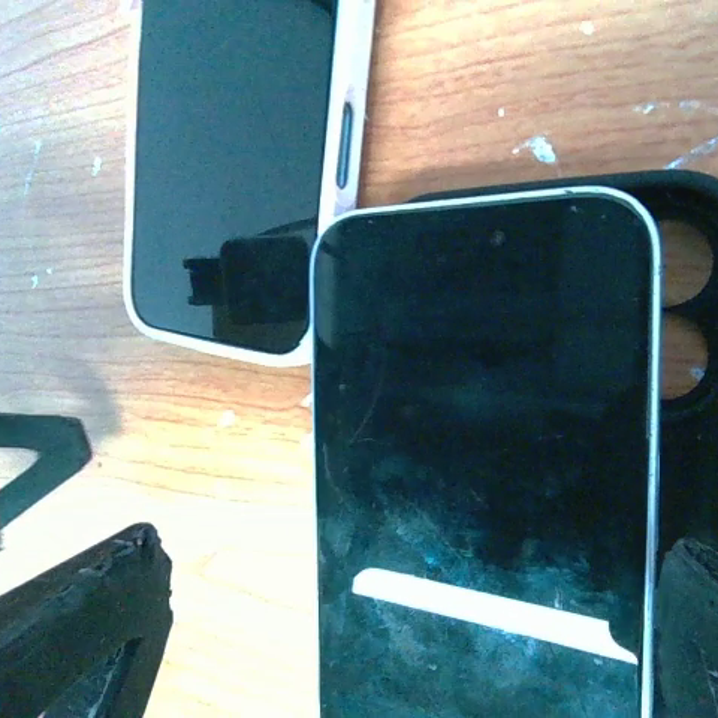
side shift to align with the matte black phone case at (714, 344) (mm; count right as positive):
+55
